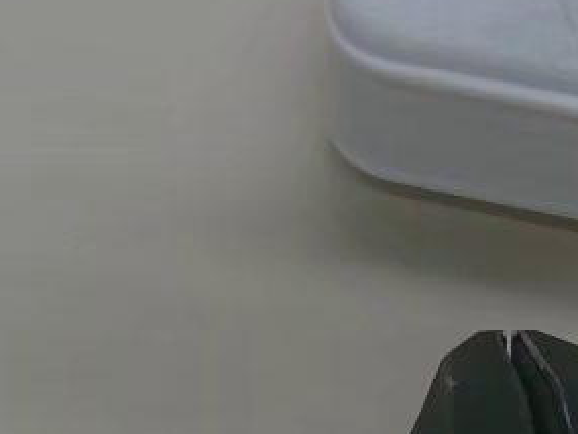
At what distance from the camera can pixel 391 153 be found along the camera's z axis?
12.7 centimetres

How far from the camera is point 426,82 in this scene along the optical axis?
0.113 m

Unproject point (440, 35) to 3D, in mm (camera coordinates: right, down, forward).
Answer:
(21, -25, 113)

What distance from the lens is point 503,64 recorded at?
10.9 centimetres

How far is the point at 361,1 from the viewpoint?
118mm

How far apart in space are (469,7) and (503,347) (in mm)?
56

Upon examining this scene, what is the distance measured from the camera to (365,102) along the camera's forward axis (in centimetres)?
12.1

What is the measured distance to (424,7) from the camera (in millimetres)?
116

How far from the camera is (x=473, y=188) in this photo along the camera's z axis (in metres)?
0.126

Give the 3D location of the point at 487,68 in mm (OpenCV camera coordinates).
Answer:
(27, -20, 110)

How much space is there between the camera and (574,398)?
67mm

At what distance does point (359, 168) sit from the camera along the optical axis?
13.4cm

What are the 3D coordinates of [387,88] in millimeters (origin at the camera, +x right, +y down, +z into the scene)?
(14, -18, 117)
